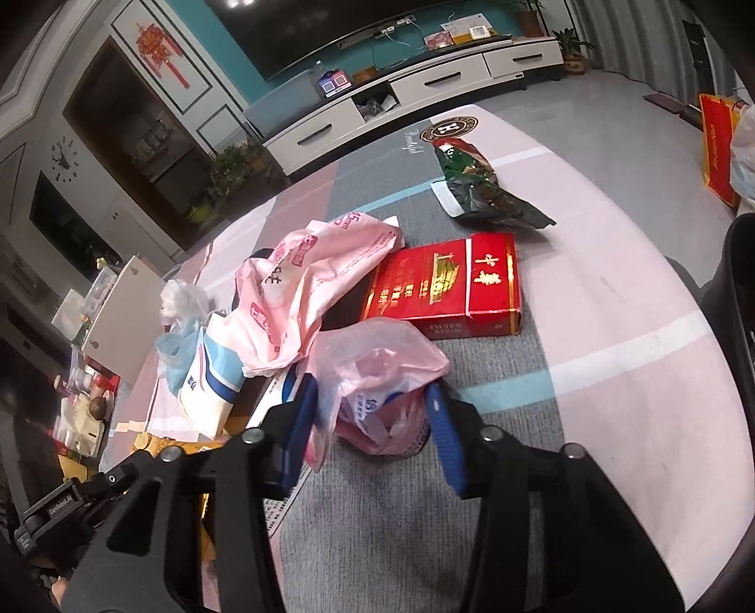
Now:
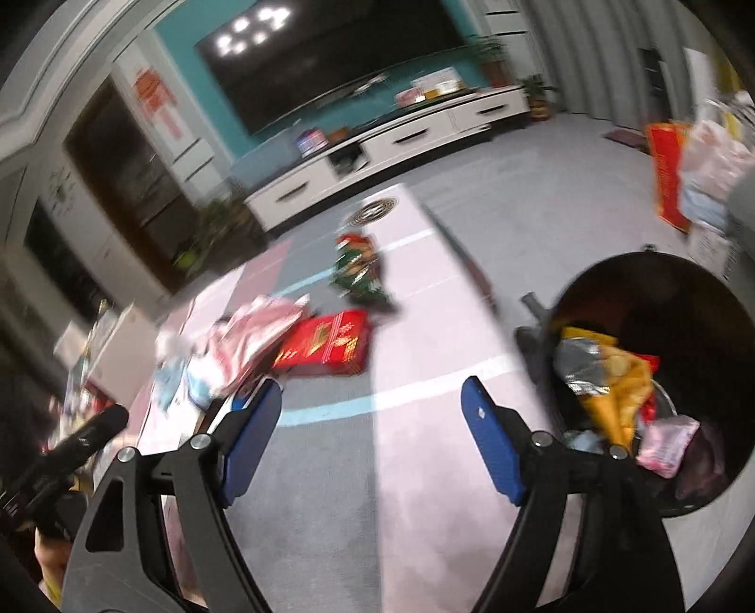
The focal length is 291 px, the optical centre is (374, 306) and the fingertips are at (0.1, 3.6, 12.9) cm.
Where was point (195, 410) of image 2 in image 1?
[221, 399]
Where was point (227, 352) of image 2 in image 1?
[274, 302]
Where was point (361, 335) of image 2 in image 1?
[516, 271]
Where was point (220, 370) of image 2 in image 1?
[262, 333]
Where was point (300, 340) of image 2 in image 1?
[407, 278]
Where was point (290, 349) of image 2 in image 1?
[393, 292]
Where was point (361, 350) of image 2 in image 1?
[520, 294]
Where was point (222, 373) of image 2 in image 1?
[267, 338]
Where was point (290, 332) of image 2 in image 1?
[382, 269]
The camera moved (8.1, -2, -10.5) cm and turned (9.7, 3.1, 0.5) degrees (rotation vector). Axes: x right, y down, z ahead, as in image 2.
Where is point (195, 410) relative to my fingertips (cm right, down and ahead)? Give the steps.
In image 1: (221, 399)
Lens distortion: too large to triangulate
Depth ≈ 26.2 cm
Right of the camera ≈ -19.8 cm
Down from the camera ≈ 11.5 cm
From the fingertips = (right, down, depth) − fingertips = (-19.8, 11.5, 26.2) − (0.1, 3.6, 12.9) = (-19.9, 7.9, 13.3) cm
Between the fingers? no
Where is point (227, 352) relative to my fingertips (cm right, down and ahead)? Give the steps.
In image 1: (274, 302)
Lens distortion: too large to triangulate
Depth ≈ 26.1 cm
Right of the camera ≈ -14.6 cm
Down from the camera ≈ 4.6 cm
From the fingertips = (right, down, depth) − fingertips = (-14.6, 4.6, 26.1) − (0.1, 3.6, 12.9) = (-14.7, 1.0, 13.2) cm
Between the fingers? no
